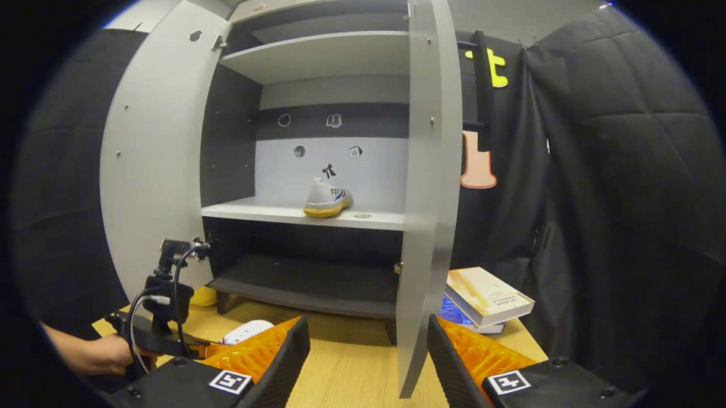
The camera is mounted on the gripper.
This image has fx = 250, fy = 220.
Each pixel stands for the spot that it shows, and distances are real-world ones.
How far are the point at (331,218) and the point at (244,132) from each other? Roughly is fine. about 45 cm
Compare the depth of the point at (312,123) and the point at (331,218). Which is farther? the point at (312,123)
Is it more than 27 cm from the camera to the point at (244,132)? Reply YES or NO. YES
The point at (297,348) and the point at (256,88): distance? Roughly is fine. about 80 cm
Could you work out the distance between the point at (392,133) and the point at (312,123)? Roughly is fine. about 24 cm
